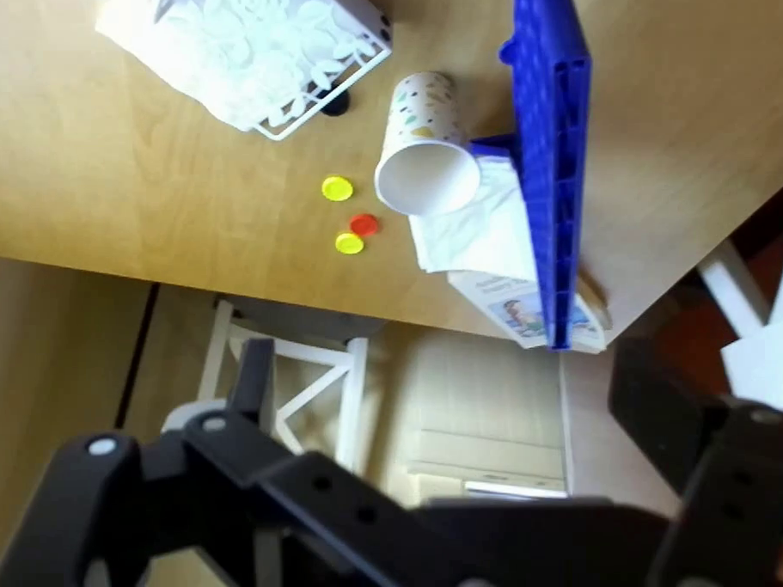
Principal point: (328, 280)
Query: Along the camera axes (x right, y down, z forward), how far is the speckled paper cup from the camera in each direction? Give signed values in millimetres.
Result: (80, -145, 531)
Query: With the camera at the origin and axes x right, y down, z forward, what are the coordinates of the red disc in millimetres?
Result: (41, -67, 744)
